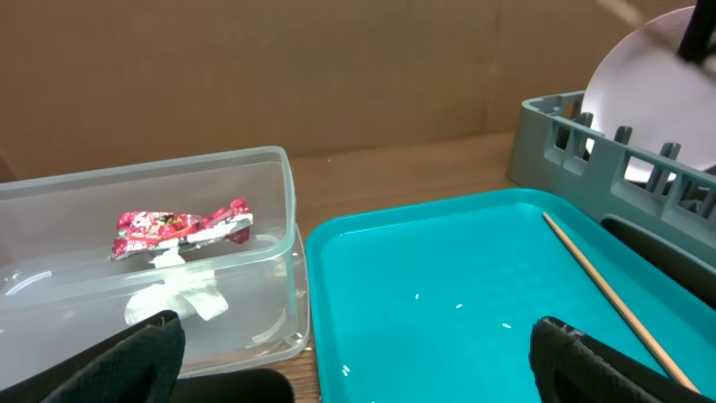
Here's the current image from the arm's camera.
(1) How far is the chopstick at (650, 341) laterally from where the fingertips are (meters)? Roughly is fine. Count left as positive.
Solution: -0.22
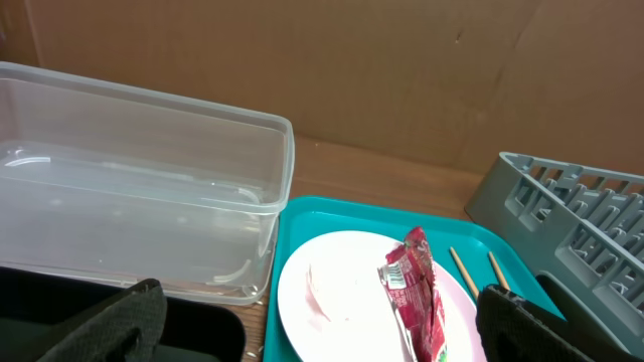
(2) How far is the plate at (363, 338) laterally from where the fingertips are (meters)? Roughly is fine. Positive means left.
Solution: -0.03
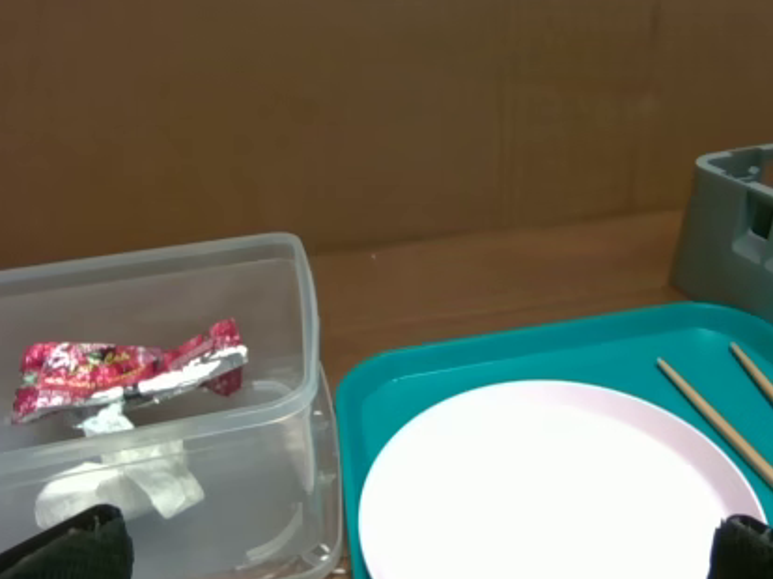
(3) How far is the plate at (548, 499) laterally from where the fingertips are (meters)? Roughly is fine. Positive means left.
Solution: -0.06
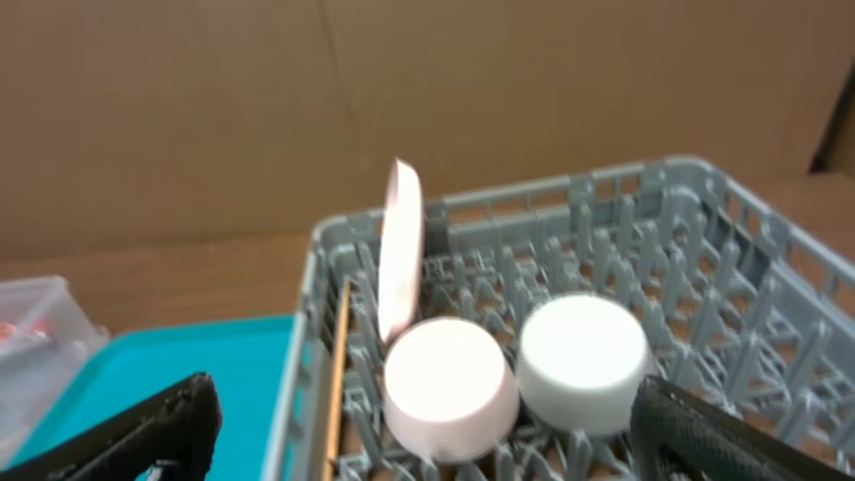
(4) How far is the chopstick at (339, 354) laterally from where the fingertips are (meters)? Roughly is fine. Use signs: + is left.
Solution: +0.09
